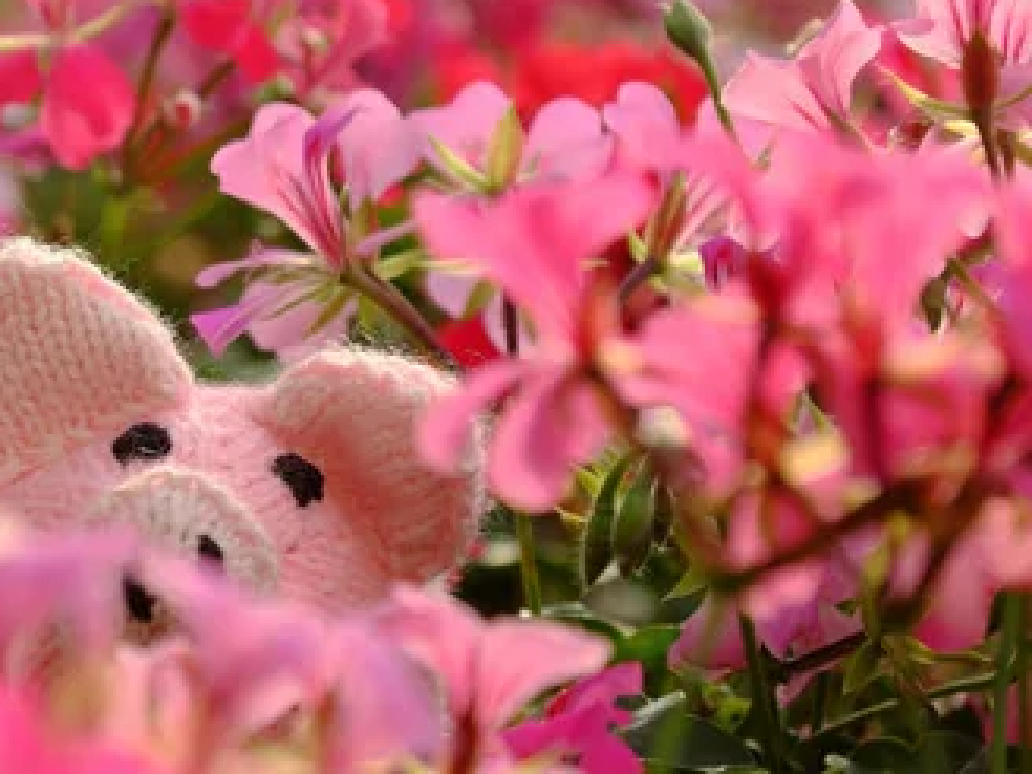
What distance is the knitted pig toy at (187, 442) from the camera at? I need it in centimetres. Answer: 74 centimetres
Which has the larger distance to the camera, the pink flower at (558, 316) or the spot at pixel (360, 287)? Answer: the spot at pixel (360, 287)
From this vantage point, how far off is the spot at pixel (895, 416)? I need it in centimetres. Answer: 62 centimetres
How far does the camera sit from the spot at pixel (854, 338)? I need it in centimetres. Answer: 61 centimetres
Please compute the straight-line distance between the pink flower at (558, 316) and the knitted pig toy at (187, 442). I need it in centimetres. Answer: 13 centimetres
